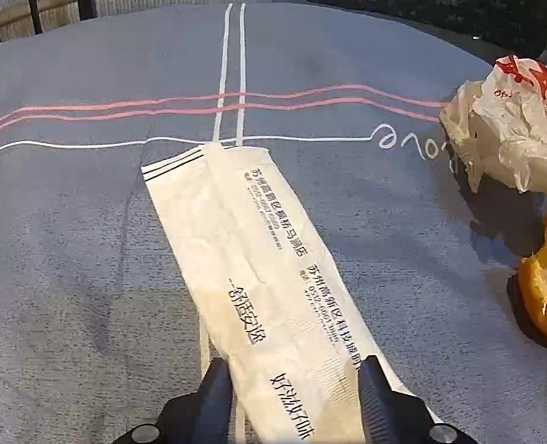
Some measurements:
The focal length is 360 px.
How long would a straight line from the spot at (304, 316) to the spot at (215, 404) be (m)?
0.050 m.
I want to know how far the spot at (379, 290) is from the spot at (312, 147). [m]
0.087 m.
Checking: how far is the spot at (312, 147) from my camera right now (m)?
0.189 m.
